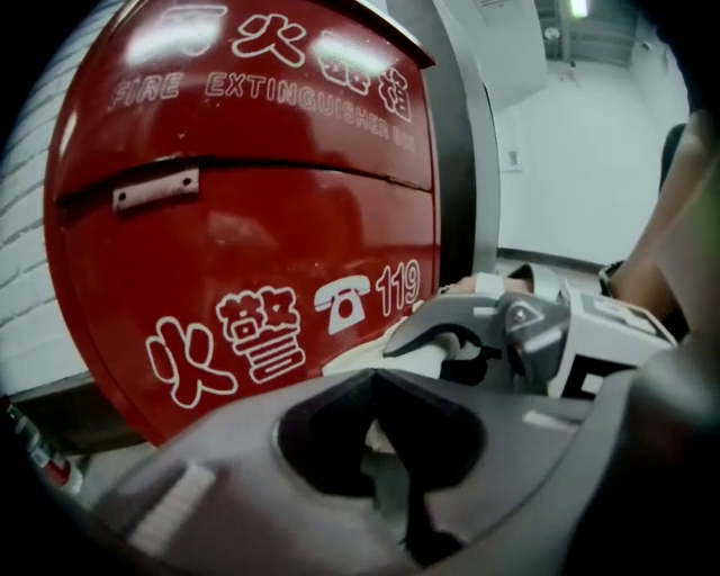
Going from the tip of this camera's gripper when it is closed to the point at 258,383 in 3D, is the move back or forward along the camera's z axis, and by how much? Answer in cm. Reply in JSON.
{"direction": "back", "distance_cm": 2.3}

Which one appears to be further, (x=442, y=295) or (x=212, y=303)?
(x=442, y=295)

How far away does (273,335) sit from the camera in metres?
0.091

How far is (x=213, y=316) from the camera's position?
68mm

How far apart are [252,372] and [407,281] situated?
0.154 m

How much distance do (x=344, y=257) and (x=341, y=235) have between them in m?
0.015

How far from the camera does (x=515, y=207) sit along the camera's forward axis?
6.723ft

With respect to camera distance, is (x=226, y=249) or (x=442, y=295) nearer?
(x=226, y=249)

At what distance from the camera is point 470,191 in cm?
31.6

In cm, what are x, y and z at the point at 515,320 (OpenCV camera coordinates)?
(7.9, 1.8, 7.2)

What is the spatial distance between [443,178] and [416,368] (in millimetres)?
408

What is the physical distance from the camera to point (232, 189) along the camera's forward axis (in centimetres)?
6.3

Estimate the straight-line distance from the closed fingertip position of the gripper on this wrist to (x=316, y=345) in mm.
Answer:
44

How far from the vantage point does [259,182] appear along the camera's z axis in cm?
7.1

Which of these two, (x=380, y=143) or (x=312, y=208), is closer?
(x=312, y=208)

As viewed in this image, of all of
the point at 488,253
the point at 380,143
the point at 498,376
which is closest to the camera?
the point at 498,376

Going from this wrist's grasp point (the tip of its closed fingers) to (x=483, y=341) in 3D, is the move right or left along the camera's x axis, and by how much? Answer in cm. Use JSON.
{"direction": "right", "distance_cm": 7.0}

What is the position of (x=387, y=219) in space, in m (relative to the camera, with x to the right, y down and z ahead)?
(0.018, -0.056, 0.139)

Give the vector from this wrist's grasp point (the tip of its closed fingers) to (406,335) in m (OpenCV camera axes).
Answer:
(0.026, -0.011, 0.026)

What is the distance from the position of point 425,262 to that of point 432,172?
0.112 m

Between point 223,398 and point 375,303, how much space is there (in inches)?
5.12

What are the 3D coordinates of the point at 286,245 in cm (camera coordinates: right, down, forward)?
(-4.5, -2.2, 8.9)

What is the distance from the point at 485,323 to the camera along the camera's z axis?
9.4 cm

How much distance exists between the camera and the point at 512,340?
7.2 centimetres

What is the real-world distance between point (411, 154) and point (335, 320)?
0.571 feet

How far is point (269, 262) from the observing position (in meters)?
0.084

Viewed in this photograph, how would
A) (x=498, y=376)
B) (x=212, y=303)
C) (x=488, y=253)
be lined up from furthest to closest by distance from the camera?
(x=488, y=253), (x=498, y=376), (x=212, y=303)
